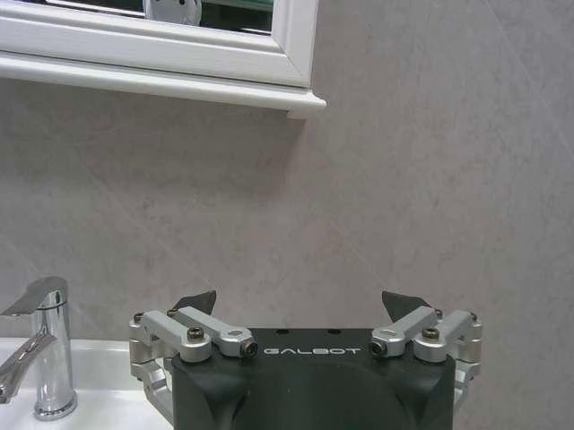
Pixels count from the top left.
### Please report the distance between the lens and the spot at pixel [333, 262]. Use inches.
Somewhere near 21.8 in.

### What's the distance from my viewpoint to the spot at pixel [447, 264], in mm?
I'd say 571 mm.

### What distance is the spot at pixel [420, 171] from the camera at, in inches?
Its depth is about 21.1 in.

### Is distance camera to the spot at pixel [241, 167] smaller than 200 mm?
nope

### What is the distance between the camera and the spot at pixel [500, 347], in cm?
The camera is 60.9 cm from the spot at pixel [500, 347].

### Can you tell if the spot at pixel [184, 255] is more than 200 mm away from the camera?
yep

